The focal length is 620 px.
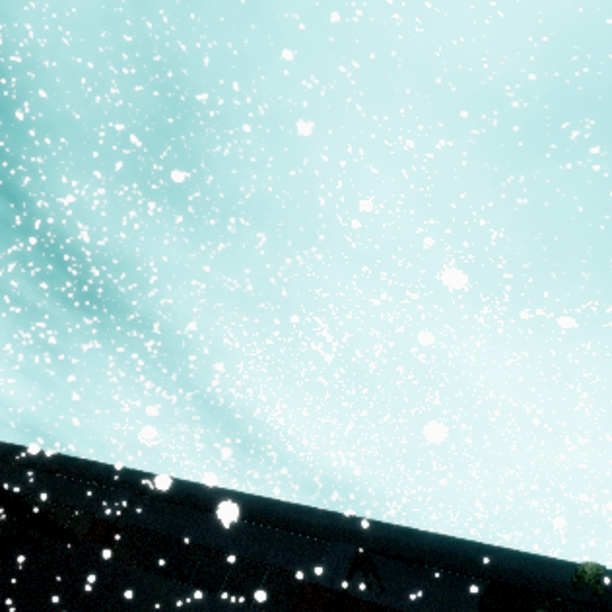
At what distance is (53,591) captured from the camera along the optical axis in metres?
23.3

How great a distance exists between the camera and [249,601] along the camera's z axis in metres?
19.5

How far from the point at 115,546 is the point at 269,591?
7831 mm

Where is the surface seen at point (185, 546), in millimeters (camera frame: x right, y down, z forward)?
(-4514, 9192, 22349)

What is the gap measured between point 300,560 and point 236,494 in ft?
13.5

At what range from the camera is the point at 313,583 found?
18.5 metres

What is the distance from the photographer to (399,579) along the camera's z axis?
1760 centimetres

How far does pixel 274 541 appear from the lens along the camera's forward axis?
20.6 metres

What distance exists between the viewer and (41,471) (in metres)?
29.7

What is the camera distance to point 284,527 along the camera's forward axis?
20582 millimetres

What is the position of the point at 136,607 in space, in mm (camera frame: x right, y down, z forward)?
(-6068, 10952, 21174)

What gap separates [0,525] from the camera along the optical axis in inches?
1104

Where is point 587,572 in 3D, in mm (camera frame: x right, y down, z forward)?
(7292, 7009, 15259)

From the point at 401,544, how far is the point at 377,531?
0.95 meters

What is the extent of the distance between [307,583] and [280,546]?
1849mm

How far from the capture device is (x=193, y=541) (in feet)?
72.9
